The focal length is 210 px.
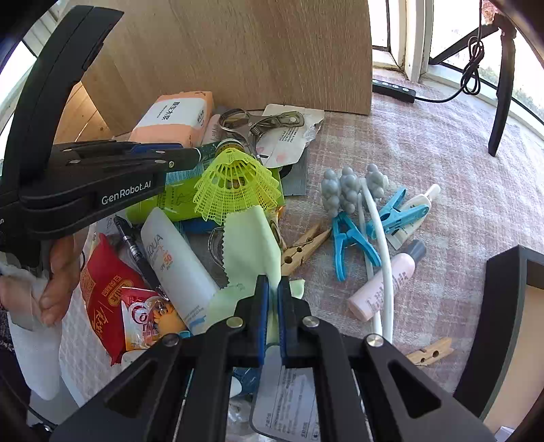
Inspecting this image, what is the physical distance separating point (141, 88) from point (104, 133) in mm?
230

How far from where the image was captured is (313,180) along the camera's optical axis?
17.8 centimetres

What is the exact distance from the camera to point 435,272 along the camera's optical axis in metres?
0.12

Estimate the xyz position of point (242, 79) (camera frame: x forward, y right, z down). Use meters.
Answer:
(0.198, -0.034, -0.170)

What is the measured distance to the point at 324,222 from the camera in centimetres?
16.0

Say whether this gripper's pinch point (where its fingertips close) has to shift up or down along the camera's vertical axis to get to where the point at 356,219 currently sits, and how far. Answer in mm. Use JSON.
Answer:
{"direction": "up", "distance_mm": 42}

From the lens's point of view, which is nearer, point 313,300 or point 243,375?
point 243,375

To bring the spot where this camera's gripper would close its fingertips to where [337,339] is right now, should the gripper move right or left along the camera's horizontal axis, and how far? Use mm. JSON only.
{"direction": "right", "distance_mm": 22}

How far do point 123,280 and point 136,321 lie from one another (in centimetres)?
4.0

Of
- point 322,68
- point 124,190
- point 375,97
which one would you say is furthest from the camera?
point 375,97

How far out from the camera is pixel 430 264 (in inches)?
4.94

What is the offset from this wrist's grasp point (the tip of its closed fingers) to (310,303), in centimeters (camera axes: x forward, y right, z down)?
(1.3, 2.6, 1.9)

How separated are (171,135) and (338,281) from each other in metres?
0.20

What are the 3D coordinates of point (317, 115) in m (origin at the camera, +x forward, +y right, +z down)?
(0.191, 0.046, -0.114)

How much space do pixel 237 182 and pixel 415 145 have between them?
0.581ft

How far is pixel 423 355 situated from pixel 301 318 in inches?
4.18

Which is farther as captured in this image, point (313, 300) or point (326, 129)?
point (326, 129)

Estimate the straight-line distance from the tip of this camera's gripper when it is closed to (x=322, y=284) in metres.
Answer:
0.04

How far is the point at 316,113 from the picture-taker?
191 millimetres

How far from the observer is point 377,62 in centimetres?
20.6

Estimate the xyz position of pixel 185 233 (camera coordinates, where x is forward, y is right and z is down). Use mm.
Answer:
(189, -83, 7)

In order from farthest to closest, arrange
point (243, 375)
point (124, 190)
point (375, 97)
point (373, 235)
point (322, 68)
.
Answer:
point (375, 97)
point (322, 68)
point (373, 235)
point (243, 375)
point (124, 190)

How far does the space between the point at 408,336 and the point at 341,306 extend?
0.192 feet

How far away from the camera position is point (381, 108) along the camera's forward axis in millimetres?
189

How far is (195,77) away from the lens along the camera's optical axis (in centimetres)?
20.6

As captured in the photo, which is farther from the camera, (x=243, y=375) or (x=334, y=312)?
(x=334, y=312)

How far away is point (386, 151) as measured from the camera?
16.8 centimetres
